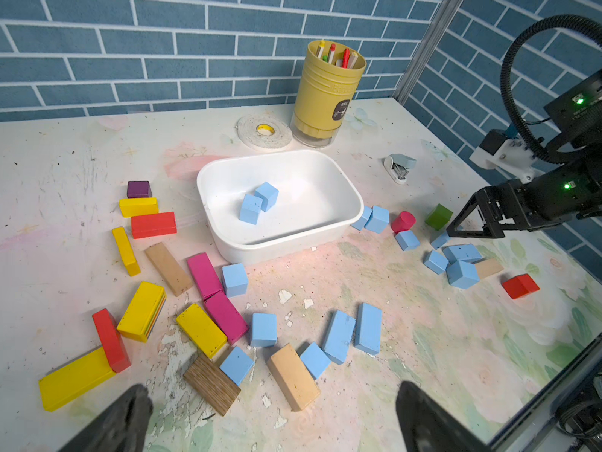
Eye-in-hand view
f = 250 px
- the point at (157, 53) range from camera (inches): 18.3
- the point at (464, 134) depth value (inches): 30.9
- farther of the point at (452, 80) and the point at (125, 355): point at (452, 80)
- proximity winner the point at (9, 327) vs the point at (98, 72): point at (9, 327)
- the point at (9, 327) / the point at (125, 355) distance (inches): 5.4
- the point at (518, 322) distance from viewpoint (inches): 17.8
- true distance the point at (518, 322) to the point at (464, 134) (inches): 20.4
